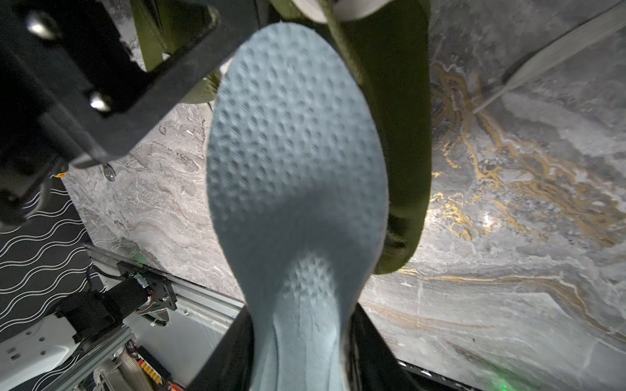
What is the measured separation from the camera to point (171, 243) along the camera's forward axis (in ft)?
1.239

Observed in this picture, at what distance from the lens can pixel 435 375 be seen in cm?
22.1

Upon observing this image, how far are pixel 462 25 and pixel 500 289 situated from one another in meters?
0.173

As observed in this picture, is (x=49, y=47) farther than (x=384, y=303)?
No

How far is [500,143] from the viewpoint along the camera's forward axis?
137mm

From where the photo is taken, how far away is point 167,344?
21.76 inches

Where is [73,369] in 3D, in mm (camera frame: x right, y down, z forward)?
(-372, 269, 354)

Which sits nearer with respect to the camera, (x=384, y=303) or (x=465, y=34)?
(x=465, y=34)

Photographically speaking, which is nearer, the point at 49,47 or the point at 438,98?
the point at 49,47

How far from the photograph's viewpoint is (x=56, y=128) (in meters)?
0.073

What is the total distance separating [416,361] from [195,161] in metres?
0.324

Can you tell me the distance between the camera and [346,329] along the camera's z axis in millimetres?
76

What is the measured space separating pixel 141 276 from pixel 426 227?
53.5 centimetres

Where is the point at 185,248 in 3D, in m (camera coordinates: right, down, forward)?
(-0.193, 0.088, 0.361)

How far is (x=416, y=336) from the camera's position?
0.215 m

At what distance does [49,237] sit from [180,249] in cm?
45.7

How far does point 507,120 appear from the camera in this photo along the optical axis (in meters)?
0.132

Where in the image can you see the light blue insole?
(295, 162)
